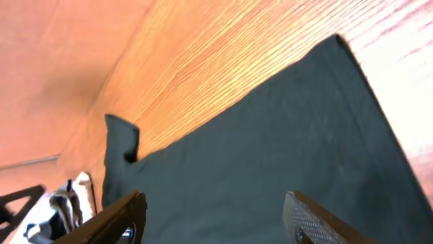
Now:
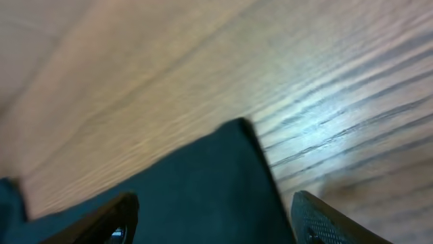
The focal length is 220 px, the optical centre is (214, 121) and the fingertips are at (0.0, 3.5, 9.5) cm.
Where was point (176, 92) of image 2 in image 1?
[266, 29]
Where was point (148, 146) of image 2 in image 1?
[241, 81]
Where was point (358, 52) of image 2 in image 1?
out of view
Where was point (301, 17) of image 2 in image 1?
out of view
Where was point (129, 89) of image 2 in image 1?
[219, 35]
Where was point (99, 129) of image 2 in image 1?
[192, 76]
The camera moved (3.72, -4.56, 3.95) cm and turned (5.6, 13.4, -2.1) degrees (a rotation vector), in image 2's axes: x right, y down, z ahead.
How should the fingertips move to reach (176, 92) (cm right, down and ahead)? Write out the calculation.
In image 1: (266, 29)
Lens distortion: small
Without the rotation = (266, 29) rotated by (-5.6, -13.4, 2.1) degrees = (215, 56)
Shift in x = 215 - 176 = 39 px
Pixels from centre = 215 - 214 = 1 px
Depth = (focal length · move right - pixels from centre · move ahead) / shift = (220 · 3.72 - 1 · 3.95) / 39 = (818.4 - 3.95) / 39 = 814.45 / 39 = 20.9 cm
Right of the camera = (x - centre x) · depth / focal length = (176 - 214) · 20.9 / 220 = -3.6 cm
Down from the camera = (y - centre y) · depth / focal length = (92 - 121) · 20.9 / 220 = -2.8 cm
From the fingertips = (right, down, depth) - fingertips = (-3.6, -2.8, 20.9) - (0.0, 3.5, 9.5) = (-3.6, -6.3, 11.4) cm
Between the fingers? no
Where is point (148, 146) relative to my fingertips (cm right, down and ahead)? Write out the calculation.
In image 1: (241, 81)
Lens distortion: small
Without the rotation = (241, 81) rotated by (-5.6, -13.4, 2.1) degrees = (190, 103)
Shift in y = 103 - 146 = -43 px
Pixels from centre = 103 - 121 = -18 px
Depth = (focal length · move down - pixels from centre · move ahead) / shift = (220 · (-4.56) - (-18) · 3.95) / (-43) = (-1003.2 - (-71.1)) / (-43) = -932.1 / (-43) = 21.7 cm
Right of the camera = (x - centre x) · depth / focal length = (148 - 214) · 21.7 / 220 = -6.5 cm
Down from the camera = (y - centre y) · depth / focal length = (146 - 121) · 21.7 / 220 = 2.5 cm
From the fingertips = (right, down, depth) - fingertips = (-6.5, 2.5, 21.7) - (0.0, 3.5, 9.5) = (-6.5, -1.0, 12.2) cm
Between the fingers? no
